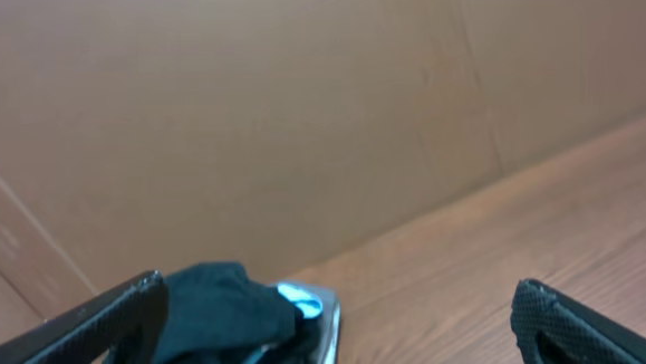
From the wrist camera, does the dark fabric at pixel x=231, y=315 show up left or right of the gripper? left
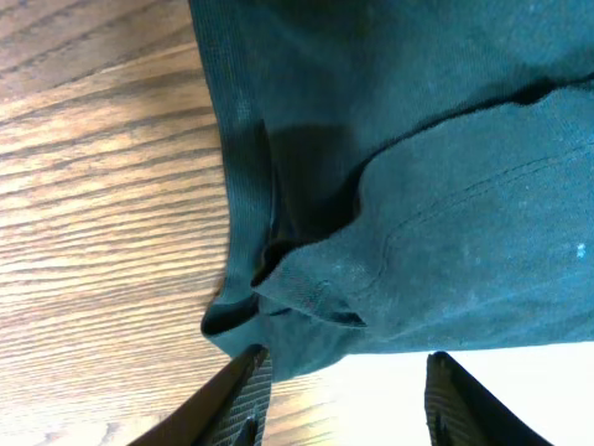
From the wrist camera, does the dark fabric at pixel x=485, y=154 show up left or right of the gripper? right
